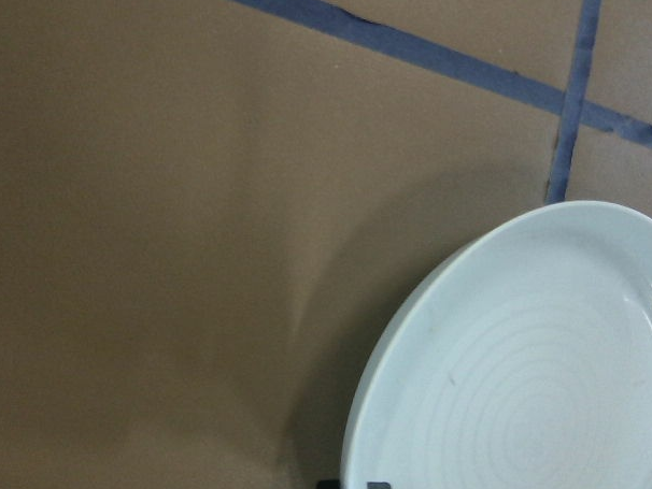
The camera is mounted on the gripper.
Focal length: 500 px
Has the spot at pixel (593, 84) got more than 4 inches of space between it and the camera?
yes
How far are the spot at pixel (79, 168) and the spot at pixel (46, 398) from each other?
The distance is about 66 millimetres.
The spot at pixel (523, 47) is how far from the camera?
I'd say 190 millimetres.
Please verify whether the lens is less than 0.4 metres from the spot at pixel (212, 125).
yes
